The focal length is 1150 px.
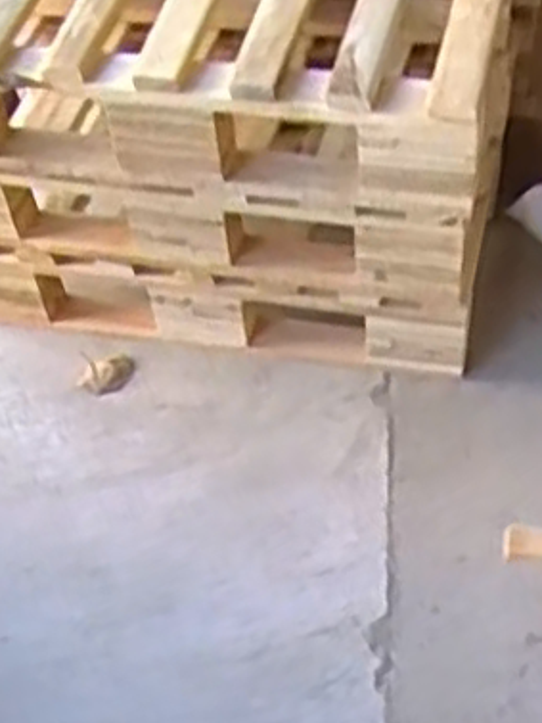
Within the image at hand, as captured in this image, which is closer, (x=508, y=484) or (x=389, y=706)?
(x=389, y=706)

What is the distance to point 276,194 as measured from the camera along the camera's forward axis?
4.334ft

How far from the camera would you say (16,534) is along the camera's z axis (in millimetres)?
1313

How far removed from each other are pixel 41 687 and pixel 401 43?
31.19 inches

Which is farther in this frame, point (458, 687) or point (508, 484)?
point (508, 484)

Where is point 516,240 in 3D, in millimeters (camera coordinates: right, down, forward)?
(323, -157, 1523)

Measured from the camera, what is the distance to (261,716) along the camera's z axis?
1.120 metres

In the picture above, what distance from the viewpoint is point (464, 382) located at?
1.413m

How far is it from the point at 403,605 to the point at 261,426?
12.26 inches

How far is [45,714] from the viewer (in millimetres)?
1133

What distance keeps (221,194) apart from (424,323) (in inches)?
10.95

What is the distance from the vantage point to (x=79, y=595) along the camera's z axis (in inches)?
48.75

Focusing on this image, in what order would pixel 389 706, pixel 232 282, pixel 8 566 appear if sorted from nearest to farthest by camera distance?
pixel 389 706 < pixel 8 566 < pixel 232 282

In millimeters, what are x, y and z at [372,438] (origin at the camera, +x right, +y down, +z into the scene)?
(121, 92, 1366)

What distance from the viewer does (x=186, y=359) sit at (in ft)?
4.897

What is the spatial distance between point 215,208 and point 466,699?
607mm

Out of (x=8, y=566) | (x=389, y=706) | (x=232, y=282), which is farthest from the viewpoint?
(x=232, y=282)

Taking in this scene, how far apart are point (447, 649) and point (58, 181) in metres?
0.715

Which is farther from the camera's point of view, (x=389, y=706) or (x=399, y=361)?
(x=399, y=361)

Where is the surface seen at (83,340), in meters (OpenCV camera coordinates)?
(-0.252, -0.027, 1.558)

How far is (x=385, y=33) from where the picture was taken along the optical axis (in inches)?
49.25

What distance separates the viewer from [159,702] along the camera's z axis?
1135 millimetres

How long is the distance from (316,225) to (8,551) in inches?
20.09
